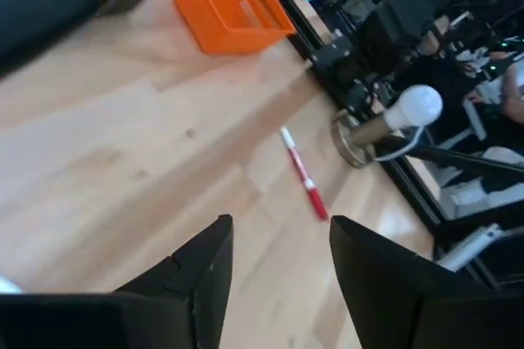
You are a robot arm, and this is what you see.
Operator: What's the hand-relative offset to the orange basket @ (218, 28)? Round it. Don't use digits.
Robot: Five centimetres to the left; nine centimetres up; thirty centimetres forward.
